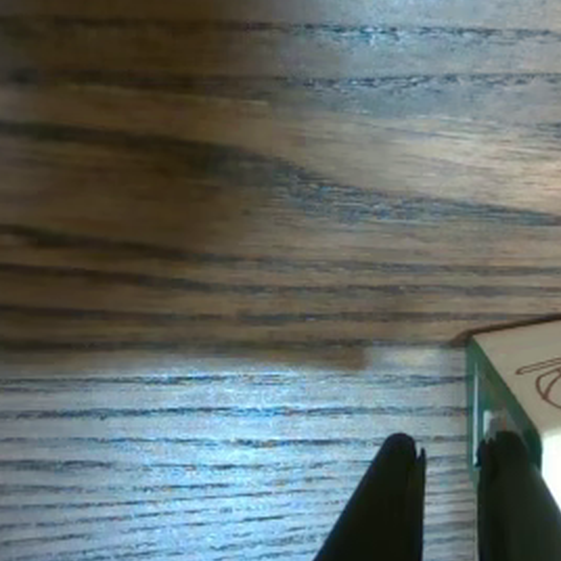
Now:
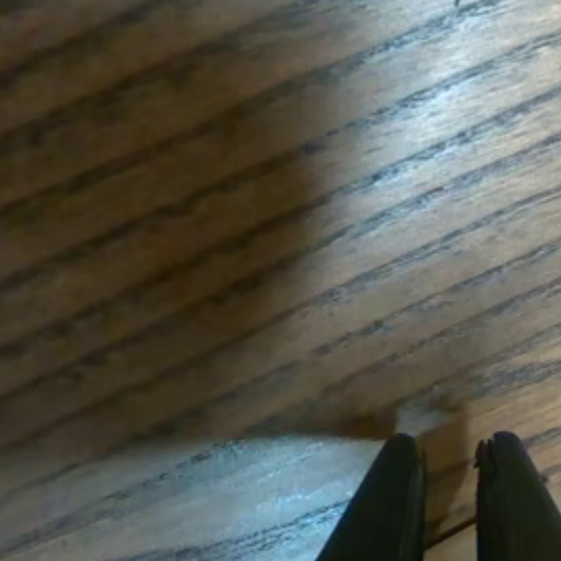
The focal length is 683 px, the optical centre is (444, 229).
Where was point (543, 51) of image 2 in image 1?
out of view
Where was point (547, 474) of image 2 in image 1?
out of view
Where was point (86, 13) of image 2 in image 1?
out of view
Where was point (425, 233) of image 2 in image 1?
out of view
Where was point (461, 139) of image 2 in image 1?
out of view
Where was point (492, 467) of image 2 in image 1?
on the gripper
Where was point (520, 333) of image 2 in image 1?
out of view
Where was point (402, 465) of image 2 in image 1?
on the gripper
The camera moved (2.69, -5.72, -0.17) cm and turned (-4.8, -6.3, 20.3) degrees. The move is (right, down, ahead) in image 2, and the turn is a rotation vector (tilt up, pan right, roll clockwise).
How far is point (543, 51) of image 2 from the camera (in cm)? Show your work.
Match in image 1: out of view, so can't triangulate
Estimated depth ≈ 9.3 cm
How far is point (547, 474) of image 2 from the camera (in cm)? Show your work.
Match in image 1: out of view, so can't triangulate
Estimated depth ≈ 11.5 cm
